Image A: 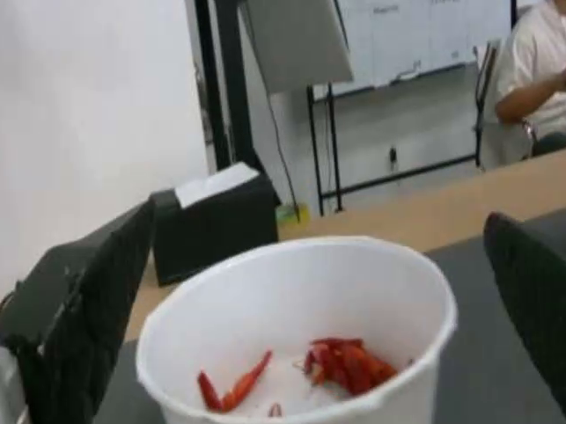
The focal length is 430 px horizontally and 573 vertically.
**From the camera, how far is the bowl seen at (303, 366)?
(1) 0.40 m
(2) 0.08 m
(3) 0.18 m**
(1)

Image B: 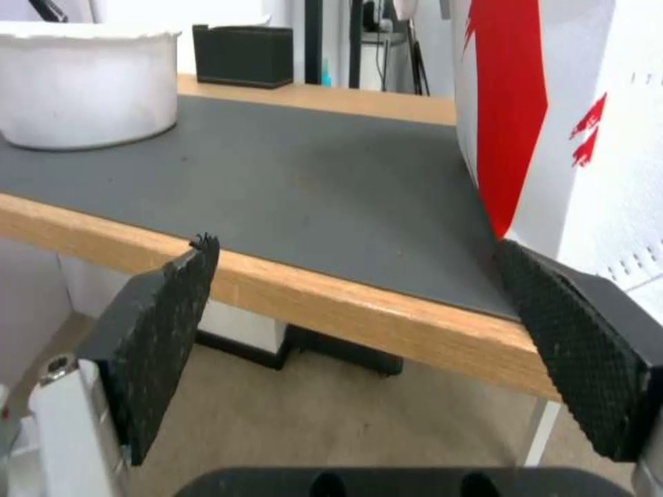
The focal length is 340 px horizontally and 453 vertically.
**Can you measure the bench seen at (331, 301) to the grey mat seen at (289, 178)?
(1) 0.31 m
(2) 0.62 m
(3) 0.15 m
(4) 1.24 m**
(3)

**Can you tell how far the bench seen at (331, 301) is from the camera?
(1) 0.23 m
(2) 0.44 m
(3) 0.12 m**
(1)

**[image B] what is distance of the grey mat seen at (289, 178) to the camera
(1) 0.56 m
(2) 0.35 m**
(2)

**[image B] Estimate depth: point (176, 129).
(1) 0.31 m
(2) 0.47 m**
(2)

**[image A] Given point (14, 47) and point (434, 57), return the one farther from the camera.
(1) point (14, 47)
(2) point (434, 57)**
(2)

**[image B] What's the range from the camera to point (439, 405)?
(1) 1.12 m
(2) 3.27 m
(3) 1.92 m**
(1)

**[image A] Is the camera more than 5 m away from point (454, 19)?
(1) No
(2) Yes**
(1)

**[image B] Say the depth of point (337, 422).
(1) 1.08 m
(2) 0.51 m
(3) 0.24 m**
(1)

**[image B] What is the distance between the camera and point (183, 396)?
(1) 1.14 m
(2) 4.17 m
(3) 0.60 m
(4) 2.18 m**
(1)

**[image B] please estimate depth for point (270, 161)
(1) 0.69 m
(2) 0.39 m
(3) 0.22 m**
(2)

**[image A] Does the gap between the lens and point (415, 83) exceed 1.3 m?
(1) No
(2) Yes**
(2)

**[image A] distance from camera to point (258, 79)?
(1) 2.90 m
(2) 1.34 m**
(1)

